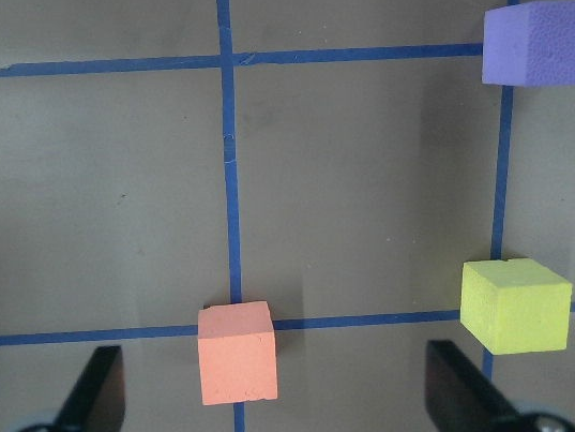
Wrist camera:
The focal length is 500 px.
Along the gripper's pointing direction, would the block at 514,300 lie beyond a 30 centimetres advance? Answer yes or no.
no
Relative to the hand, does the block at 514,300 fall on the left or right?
My answer: right.
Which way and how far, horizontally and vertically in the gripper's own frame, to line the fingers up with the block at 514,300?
Move 21.0 centimetres right and 6.8 centimetres down.
